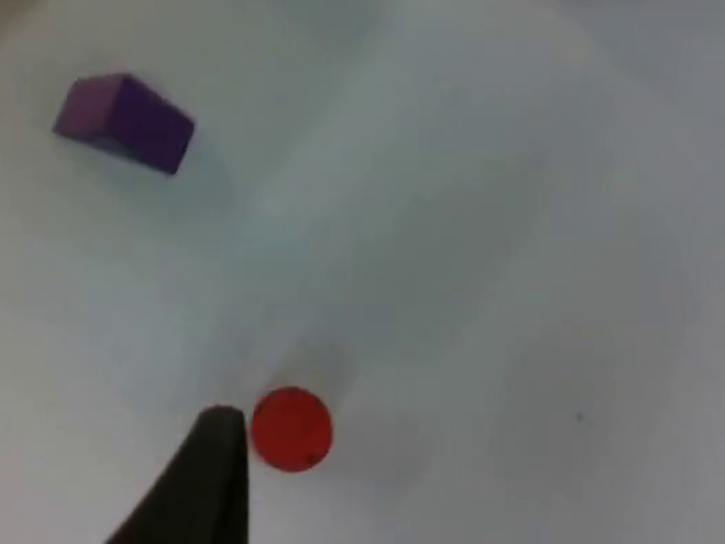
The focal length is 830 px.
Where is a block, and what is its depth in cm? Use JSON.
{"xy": [111, 113], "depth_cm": 33.7}
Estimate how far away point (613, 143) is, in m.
0.394
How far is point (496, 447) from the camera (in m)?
0.352
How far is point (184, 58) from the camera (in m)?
0.395
